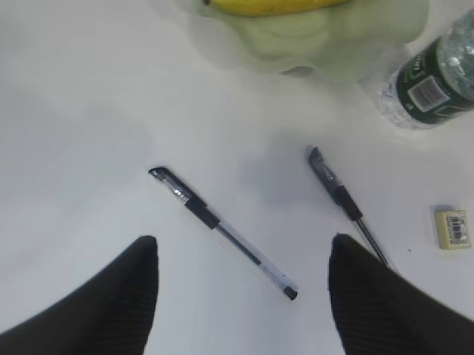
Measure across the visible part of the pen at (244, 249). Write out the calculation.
True size ≈ 15.0 cm
Opposite edges: (155, 167), (296, 297)
Size in pixels = √((296 − 155)² + (297 − 167)²) = 192 px
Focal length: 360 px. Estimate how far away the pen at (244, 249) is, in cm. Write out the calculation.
Distance from the camera = focal length × true size / size in pixels = 360 × 15.0 / 192 = 28.1 cm
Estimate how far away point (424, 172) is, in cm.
32.3
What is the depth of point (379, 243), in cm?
30.7
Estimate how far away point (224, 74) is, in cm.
31.5
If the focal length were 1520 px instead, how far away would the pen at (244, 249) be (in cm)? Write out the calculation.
Distance from the camera = focal length × true size / size in pixels = 1520 × 15.0 / 192 = 118.8 cm
